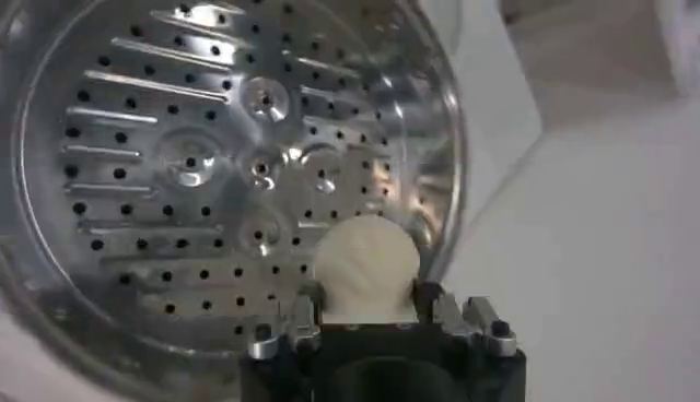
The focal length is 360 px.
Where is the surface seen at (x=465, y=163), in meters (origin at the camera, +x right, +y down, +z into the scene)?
(0.090, -0.034, 0.285)

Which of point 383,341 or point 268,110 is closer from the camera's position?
point 383,341

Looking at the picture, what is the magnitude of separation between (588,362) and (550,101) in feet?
2.032

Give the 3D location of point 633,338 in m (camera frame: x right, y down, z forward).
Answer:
(0.270, 0.127, 0.338)

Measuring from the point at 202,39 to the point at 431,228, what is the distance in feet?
0.736

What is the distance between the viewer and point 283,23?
27.7 cm

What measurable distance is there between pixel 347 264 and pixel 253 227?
111mm

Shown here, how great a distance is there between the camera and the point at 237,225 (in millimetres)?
270

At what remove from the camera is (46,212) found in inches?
8.09

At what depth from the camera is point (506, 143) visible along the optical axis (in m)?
0.656

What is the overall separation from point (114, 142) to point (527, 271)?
47.6 cm

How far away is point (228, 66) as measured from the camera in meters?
0.258

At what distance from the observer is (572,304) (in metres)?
0.402

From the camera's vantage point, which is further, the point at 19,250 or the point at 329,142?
the point at 329,142

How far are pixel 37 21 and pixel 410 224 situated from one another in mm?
283

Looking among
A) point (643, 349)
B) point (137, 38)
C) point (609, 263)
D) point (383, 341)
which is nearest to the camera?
point (383, 341)

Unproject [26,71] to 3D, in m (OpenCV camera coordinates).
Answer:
(-0.179, -0.074, 0.194)

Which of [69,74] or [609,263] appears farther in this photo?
[609,263]

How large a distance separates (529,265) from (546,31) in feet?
2.993

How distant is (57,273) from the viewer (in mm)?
208

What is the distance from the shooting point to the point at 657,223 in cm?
42.1

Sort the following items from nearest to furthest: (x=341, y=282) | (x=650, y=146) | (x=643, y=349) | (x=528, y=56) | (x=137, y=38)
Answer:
(x=341, y=282)
(x=137, y=38)
(x=643, y=349)
(x=650, y=146)
(x=528, y=56)

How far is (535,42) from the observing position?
3.479ft
